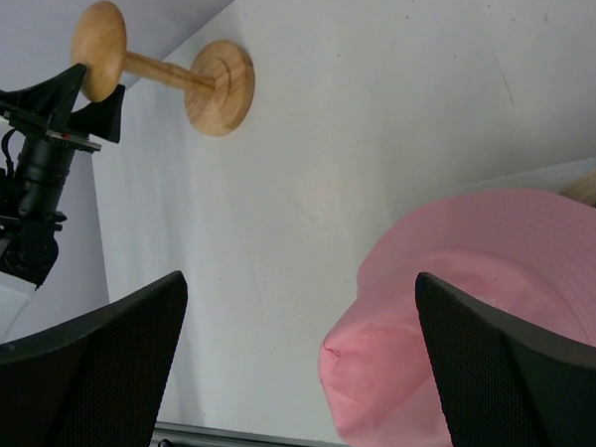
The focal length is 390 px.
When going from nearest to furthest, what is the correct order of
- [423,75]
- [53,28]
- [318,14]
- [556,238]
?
[556,238], [423,75], [318,14], [53,28]

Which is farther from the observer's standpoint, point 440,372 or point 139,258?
point 139,258

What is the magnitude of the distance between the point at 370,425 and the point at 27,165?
18.79 inches

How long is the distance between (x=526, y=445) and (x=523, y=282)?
0.582ft

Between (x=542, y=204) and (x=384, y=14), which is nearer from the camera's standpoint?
(x=542, y=204)

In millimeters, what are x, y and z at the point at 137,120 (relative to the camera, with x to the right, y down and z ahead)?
(-337, -217, 829)

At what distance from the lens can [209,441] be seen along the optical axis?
0.681m

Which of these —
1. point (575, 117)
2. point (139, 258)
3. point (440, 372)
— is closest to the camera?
point (440, 372)

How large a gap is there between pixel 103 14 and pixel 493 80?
46.1 centimetres

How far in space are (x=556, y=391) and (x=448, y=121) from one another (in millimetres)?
434

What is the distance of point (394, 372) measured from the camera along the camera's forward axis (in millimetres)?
292

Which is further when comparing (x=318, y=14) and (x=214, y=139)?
(x=214, y=139)

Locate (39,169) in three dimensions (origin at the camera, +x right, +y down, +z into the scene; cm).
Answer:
(-31.3, -6.6, 47.8)

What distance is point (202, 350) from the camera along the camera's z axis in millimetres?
702

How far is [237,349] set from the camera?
647 mm

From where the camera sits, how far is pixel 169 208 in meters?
0.760

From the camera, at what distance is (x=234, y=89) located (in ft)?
2.051

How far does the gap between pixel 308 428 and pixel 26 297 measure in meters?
0.411

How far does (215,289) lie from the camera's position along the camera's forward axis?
0.681m

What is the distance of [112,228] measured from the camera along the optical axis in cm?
88.5

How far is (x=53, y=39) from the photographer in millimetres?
685

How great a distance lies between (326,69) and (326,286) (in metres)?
0.304

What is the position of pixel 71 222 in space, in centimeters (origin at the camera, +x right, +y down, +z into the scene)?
(-54.4, -0.4, 94.4)
